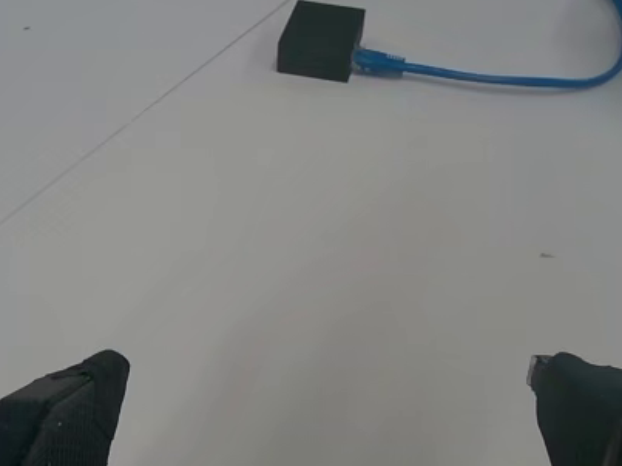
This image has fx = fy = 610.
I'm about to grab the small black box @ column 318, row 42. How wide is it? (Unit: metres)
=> approx. 0.040 m
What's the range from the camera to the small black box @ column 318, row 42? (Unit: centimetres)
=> approx. 32.1 cm
